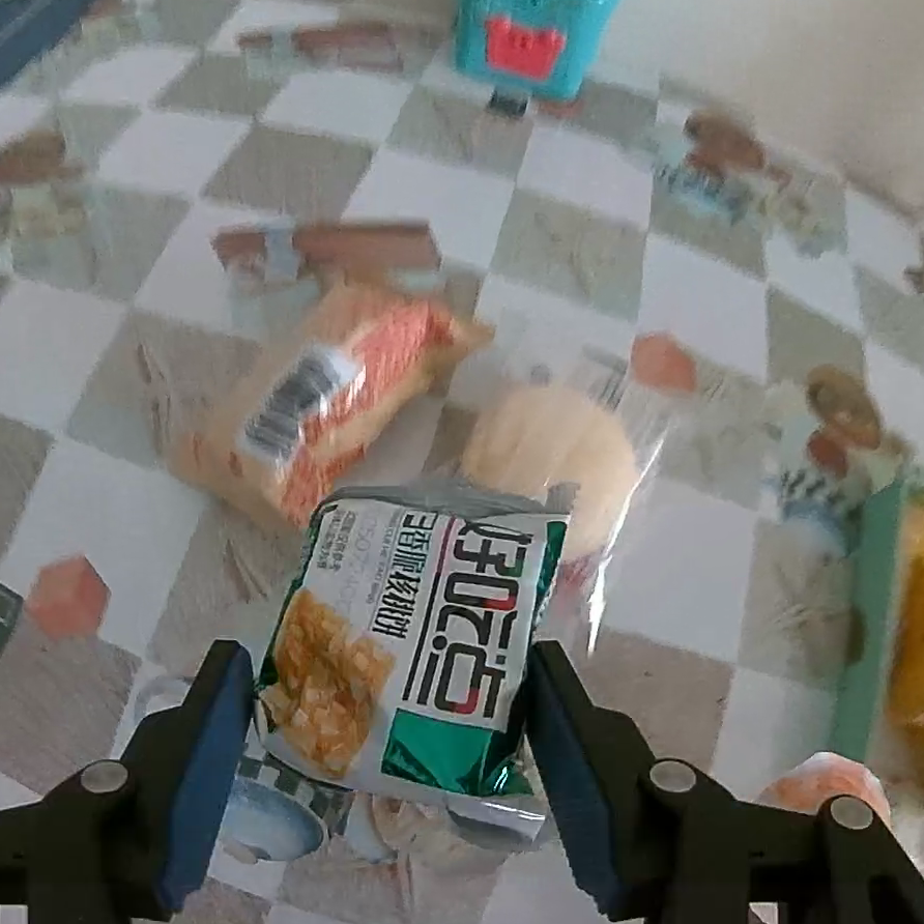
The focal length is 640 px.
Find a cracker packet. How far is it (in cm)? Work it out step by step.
Pixel: (421, 593)
Opposite edges: (278, 619), (526, 652)
Span in the image = √((526 - 278)² + (652 - 619)²) = 250 px
Physical span ≈ 4.3 cm
Depth = focal length × physical span / span in the image = 640 × 4.3 / 250 = 11.0 cm
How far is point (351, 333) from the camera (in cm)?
18.8
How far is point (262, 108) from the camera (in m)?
0.282
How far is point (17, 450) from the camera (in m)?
0.217
